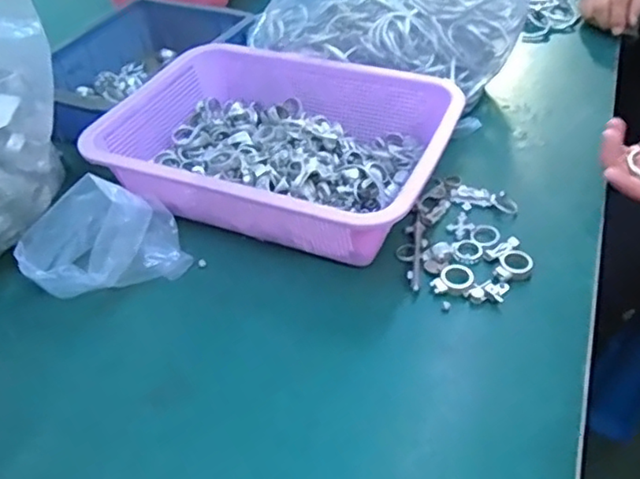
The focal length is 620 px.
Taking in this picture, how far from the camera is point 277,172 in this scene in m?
0.562

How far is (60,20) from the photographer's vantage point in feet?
3.459

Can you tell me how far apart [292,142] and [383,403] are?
270 mm

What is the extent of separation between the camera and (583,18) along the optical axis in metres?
0.822

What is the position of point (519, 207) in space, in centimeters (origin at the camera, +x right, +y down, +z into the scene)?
(18.3, -2.9, 56.4)

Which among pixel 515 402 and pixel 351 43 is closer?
pixel 515 402

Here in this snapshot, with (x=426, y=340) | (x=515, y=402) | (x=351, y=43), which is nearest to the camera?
(x=515, y=402)

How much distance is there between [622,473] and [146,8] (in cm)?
103.4

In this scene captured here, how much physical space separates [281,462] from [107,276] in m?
0.199

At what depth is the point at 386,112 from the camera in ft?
2.018

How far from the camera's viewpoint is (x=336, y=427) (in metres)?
0.416

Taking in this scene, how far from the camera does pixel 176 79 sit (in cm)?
64.0

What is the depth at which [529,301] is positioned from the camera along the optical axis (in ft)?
1.581

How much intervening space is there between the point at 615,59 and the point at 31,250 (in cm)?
69.1

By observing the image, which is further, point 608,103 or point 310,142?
point 608,103

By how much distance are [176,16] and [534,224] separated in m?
0.521

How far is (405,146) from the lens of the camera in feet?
1.987

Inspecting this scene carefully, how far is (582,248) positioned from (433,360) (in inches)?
6.97

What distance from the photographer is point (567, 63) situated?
2.517 feet

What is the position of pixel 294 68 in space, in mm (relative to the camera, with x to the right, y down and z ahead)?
(-27, -179, 644)

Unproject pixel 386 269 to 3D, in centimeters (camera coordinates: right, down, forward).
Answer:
(5.5, 2.5, 51.1)

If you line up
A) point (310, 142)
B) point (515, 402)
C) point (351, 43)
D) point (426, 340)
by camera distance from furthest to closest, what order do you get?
1. point (351, 43)
2. point (310, 142)
3. point (426, 340)
4. point (515, 402)

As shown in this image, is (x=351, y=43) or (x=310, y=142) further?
(x=351, y=43)
